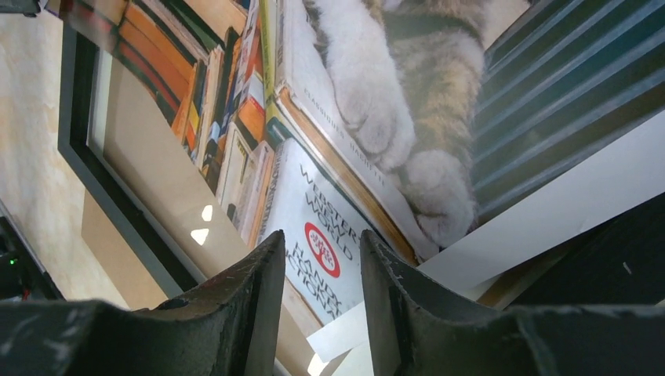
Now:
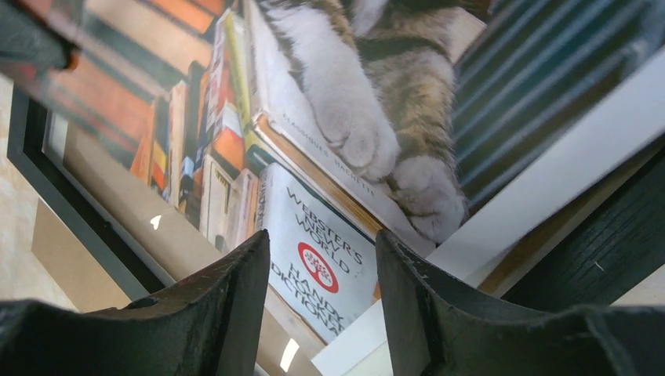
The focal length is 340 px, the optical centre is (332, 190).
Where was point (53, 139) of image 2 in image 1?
[95, 132]
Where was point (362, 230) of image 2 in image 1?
[369, 219]
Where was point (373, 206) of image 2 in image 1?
[379, 197]
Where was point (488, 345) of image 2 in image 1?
on the gripper
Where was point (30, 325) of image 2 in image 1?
on the gripper
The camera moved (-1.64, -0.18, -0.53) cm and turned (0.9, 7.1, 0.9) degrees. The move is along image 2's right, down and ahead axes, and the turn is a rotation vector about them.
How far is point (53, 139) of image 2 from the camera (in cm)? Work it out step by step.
Match in image 1: (95, 132)
Lens distortion: small
Without the rotation = (95, 132) rotated by (-0.9, -7.1, -0.9) degrees = (26, 136)
Disparity in x = 26 − 53 = -27 px
Pixels from centre = 26 − 332 = -306 px
Depth = (focal length × move right − pixels from centre × move ahead) ÷ disparity = (340 × (-1.64) − (-306) × (-0.53)) ÷ (-27) = (-557.6 − 162.18) ÷ (-27) = -719.78 ÷ (-27) = 26.7 cm
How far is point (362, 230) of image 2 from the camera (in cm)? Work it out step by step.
Match in image 1: (369, 219)
Lens distortion: small
Without the rotation = (369, 219) rotated by (-0.9, -7.1, -0.9) degrees = (327, 224)
Disparity in x = 327 − 362 = -35 px
Pixels from centre = 327 − 332 = -5 px
Depth = (focal length × move right − pixels from centre × move ahead) ÷ disparity = (340 × (-1.64) − (-5) × (-0.53)) ÷ (-35) = (-557.6 − 2.65) ÷ (-35) = -560.25 ÷ (-35) = 16.0 cm
